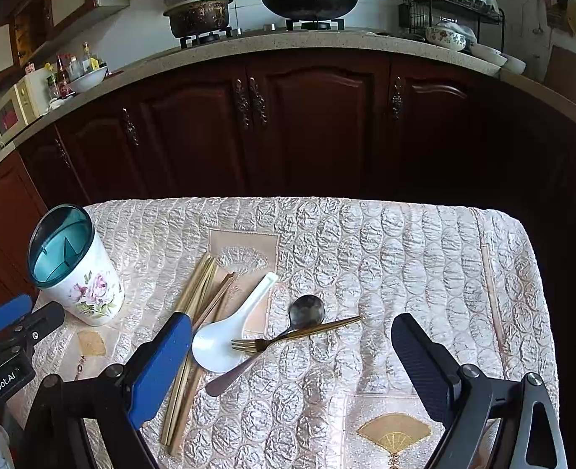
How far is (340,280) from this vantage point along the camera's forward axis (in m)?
0.31

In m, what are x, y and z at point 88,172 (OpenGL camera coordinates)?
(-0.816, 0.266, -0.807)

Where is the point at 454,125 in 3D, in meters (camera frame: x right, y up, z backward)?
(0.539, 0.362, -0.661)

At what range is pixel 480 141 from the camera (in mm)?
677

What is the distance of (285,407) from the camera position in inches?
8.21

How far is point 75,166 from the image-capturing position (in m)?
0.78

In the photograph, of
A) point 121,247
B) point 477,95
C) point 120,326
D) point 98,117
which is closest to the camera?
point 120,326

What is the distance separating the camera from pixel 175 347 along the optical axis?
9.2cm

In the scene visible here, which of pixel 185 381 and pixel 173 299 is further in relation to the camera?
pixel 173 299

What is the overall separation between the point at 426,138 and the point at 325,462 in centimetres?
85.8

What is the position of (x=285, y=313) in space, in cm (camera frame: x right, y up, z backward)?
(-0.2, -9.1, -29.0)

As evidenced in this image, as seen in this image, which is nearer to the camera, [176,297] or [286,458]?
[286,458]

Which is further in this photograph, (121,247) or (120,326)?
(121,247)

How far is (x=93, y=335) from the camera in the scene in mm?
267

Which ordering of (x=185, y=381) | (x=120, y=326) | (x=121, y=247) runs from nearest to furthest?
(x=185, y=381)
(x=120, y=326)
(x=121, y=247)

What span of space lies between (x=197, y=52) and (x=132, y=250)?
548 mm

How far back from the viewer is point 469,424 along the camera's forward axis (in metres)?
0.04

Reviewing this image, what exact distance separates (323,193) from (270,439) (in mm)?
791

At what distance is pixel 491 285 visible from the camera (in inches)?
10.11

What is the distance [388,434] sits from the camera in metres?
0.17

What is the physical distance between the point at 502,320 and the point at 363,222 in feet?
0.75

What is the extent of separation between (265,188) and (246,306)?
65.0 centimetres

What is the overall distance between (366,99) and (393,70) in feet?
0.41
